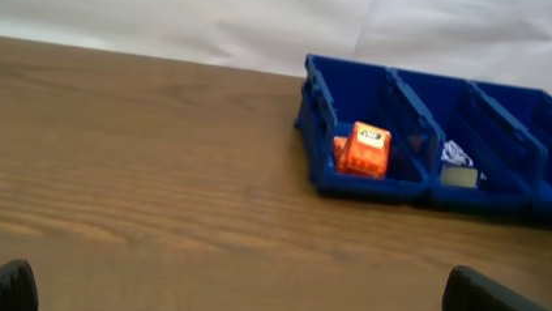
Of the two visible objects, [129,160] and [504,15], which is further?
[504,15]

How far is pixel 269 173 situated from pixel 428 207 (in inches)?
6.20

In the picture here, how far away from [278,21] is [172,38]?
148 mm

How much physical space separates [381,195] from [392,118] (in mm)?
97

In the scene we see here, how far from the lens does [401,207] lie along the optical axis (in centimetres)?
42.1

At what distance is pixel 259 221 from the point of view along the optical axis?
36.1 cm

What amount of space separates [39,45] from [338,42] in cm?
41.5

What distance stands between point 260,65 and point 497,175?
1.076ft

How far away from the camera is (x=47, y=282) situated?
267 millimetres

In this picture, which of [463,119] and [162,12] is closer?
[463,119]

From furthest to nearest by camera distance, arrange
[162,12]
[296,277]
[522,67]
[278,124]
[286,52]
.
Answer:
[522,67] → [286,52] → [162,12] → [278,124] → [296,277]

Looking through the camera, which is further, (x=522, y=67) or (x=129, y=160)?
(x=522, y=67)

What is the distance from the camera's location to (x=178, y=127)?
0.452 meters

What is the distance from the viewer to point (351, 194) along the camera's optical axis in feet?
1.338

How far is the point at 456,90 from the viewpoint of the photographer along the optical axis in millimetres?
520

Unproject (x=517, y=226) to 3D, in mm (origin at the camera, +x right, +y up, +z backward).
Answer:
(231, -68, -438)

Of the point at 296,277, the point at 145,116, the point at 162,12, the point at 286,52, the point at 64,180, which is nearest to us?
the point at 296,277

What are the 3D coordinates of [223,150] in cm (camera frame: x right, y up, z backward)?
(-5.5, 0.5, -43.5)

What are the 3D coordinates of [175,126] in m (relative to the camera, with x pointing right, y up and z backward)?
(-0.111, 0.032, -0.454)

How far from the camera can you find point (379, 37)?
1.981 feet

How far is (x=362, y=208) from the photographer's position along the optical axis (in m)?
0.406

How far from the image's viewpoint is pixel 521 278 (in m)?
0.376

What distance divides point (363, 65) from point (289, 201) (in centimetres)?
19.7
